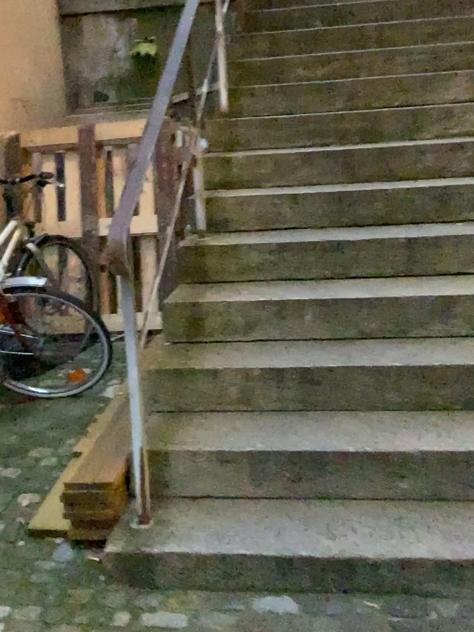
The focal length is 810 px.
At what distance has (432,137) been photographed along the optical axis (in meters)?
3.83

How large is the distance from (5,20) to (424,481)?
140 inches

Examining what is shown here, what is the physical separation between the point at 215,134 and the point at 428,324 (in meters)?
1.86

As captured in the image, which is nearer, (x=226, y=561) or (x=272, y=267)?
(x=226, y=561)

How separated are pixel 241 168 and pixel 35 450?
1.69 m

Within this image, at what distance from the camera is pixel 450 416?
2.61m

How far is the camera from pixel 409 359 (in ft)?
9.19

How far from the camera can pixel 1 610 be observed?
223cm

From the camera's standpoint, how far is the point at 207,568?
2295mm

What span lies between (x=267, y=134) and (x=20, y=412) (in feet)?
6.16

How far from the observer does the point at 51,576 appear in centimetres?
237

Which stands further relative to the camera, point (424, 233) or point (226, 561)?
point (424, 233)

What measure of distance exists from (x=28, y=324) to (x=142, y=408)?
3.22 feet

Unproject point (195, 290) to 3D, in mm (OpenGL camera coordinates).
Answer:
(-167, 103, -3271)

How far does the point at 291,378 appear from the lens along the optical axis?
112 inches

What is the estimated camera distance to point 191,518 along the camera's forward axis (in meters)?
2.44

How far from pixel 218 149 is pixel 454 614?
2.70 metres

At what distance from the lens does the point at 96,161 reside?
15.1 ft

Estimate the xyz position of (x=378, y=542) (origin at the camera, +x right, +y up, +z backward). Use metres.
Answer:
(0.39, -0.63, -2.28)

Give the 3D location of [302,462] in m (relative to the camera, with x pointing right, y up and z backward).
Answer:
(0.20, -0.45, -2.52)
